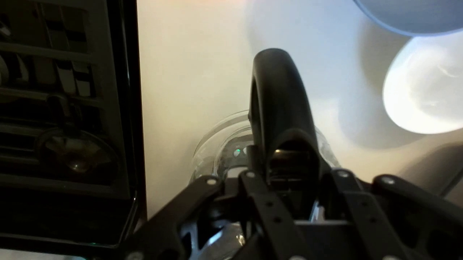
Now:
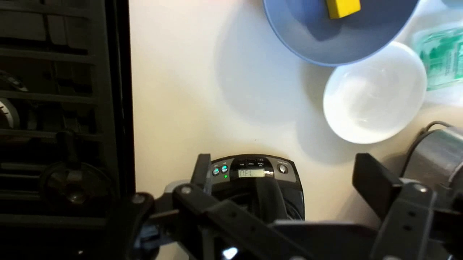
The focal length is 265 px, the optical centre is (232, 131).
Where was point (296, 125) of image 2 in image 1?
[340, 102]
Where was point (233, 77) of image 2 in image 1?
[269, 35]
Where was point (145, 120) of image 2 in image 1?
[154, 83]
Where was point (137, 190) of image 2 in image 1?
[146, 159]
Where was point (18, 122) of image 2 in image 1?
[7, 75]
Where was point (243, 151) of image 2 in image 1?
hidden
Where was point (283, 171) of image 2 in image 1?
hidden
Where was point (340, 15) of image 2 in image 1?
out of view
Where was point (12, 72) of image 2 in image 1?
out of view
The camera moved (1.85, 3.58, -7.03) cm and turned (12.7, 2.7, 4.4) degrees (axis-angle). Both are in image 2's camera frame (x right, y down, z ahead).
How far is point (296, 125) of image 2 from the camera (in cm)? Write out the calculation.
In image 1: (340, 102)
Lens distortion: small
Without the rotation = (340, 102) rotated by (-12.7, -2.7, -4.4) degrees = (325, 153)
Disparity in x = 325 - 296 = 29 px
Pixels from centre = 325 - 232 = 93 px
Depth = (focal length * move right - pixels from centre * move ahead) / disparity = (265 * 1.85 - 93 * (-7.03)) / 29 = (490.25 - (-653.79)) / 29 = 1144.04 / 29 = 39.4 cm
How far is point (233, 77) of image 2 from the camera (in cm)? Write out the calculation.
In image 1: (269, 35)
Lens distortion: small
Without the rotation = (269, 35) rotated by (-12.7, -2.7, -4.4) degrees = (250, 96)
Disparity in y = 96 - 77 = 19 px
Pixels from centre = 96 - 131 = -35 px
Depth = (focal length * move down - pixels from centre * move ahead) / disparity = (265 * 3.58 - (-35) * (-7.03)) / 19 = (948.7 - 246.05) / 19 = 702.65 / 19 = 37.0 cm
